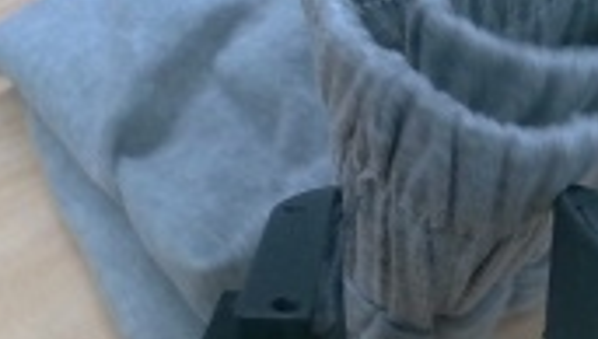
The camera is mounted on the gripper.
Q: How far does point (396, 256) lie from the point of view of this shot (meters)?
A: 0.120
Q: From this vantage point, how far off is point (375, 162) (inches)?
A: 4.1
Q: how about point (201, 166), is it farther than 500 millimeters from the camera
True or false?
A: False.
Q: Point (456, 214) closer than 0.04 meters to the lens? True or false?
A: False.
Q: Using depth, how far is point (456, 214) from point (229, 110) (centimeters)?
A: 10.3
